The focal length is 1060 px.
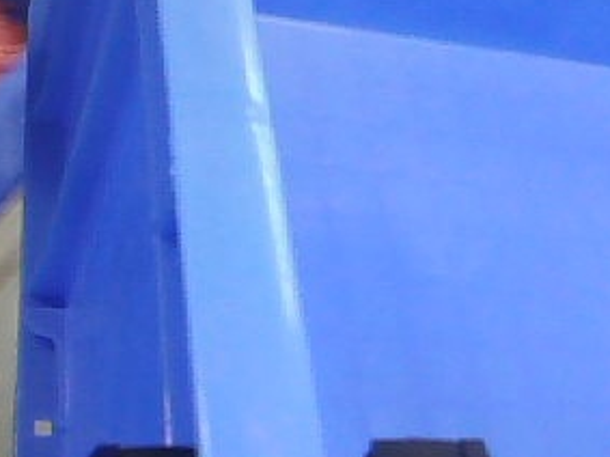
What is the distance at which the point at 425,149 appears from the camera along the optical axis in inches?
15.22

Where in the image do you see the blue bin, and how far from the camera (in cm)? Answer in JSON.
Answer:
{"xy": [529, 270], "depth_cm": 37.6}

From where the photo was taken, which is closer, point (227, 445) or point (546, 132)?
point (227, 445)

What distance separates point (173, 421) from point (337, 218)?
0.793ft

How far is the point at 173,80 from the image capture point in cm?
12.4

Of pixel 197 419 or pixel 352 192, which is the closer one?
pixel 197 419

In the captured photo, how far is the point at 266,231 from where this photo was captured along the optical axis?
0.385ft

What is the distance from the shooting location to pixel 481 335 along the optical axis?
354mm

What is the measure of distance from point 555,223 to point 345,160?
0.269ft

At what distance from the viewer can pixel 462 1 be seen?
1.317 ft

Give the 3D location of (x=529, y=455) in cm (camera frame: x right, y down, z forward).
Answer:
(6.9, 7.0, 33.4)

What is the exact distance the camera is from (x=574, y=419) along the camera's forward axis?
349 millimetres

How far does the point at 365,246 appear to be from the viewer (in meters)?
0.357

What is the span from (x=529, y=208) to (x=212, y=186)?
0.944 feet

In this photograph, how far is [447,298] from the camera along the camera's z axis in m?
0.357

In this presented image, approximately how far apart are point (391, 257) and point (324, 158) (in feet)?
0.137

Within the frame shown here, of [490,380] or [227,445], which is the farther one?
[490,380]

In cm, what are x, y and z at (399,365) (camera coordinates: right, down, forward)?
(2.9, 4.3, 33.5)
